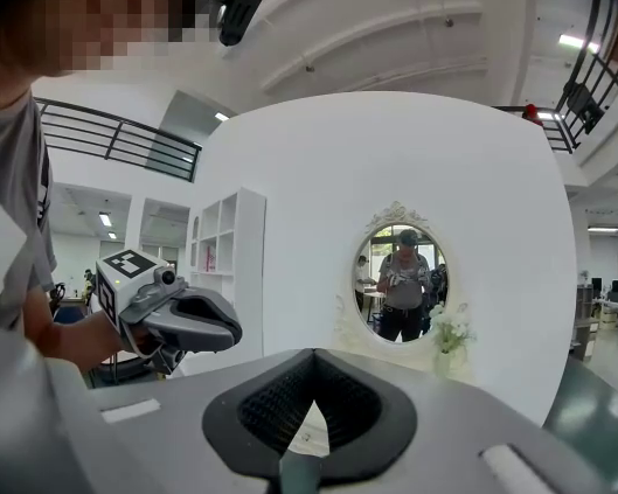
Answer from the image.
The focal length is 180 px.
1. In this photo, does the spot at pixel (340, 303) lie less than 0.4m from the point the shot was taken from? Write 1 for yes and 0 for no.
0
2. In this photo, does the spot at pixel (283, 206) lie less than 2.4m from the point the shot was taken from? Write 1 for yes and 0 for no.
1
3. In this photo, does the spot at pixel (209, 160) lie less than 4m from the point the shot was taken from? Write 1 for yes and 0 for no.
1
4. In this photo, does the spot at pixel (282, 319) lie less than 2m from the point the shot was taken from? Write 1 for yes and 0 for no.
1
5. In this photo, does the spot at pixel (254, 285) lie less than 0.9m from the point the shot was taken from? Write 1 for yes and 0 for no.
0
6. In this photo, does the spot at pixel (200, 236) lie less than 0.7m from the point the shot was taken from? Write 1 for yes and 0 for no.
0
